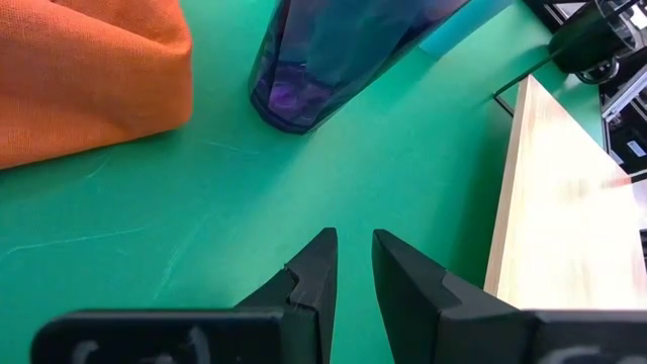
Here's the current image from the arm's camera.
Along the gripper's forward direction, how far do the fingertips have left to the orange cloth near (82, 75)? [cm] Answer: Approximately 4.8 cm.
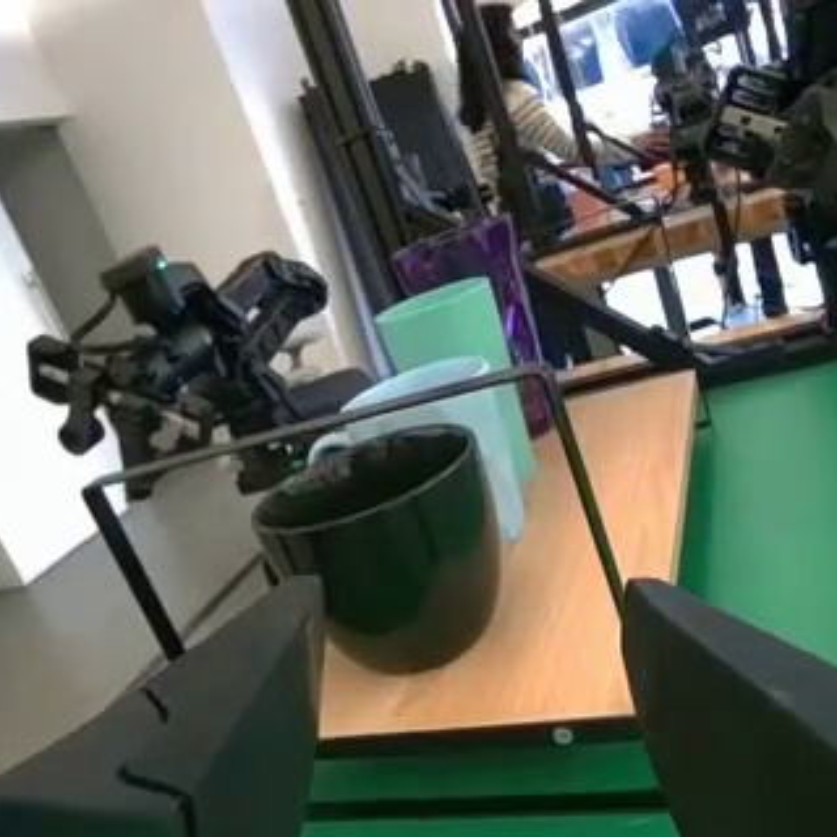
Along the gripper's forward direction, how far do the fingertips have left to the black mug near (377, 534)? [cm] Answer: Approximately 22.3 cm.
